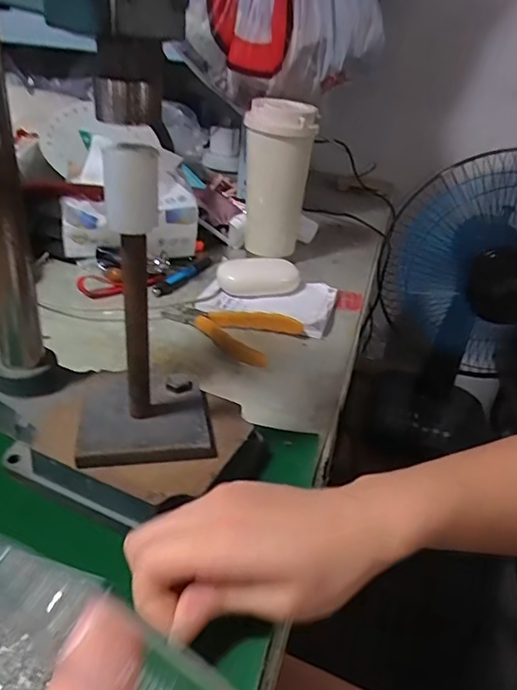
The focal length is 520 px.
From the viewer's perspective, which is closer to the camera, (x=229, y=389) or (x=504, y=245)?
(x=229, y=389)

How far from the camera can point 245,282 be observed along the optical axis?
58.2 cm

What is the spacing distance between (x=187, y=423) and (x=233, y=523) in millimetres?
105

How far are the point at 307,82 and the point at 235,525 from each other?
620 millimetres

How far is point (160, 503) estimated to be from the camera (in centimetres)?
29.2

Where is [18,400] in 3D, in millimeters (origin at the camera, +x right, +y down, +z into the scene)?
(-168, 39, 361)

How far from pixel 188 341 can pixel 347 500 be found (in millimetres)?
280

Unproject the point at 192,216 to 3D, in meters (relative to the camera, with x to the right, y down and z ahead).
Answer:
(-0.079, -0.153, 0.615)

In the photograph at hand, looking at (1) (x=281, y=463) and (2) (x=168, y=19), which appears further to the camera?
(1) (x=281, y=463)

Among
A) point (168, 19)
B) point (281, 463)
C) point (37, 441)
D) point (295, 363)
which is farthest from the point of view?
point (295, 363)

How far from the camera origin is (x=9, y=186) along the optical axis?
30.5cm

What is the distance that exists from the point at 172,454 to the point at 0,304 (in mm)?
152

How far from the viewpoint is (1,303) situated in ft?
1.117

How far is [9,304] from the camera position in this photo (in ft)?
1.125

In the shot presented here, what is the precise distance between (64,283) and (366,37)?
49.4 cm

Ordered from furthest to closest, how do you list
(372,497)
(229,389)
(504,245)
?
(504,245), (229,389), (372,497)

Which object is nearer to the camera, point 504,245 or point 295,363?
point 295,363

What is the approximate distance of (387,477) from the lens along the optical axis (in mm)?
299

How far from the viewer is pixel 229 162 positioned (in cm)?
94.1

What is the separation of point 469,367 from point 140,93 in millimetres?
698

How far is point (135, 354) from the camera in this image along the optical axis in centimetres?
31.5

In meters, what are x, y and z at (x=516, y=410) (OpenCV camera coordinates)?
(0.446, 0.113, 0.893)

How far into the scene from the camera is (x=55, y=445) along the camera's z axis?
317 millimetres
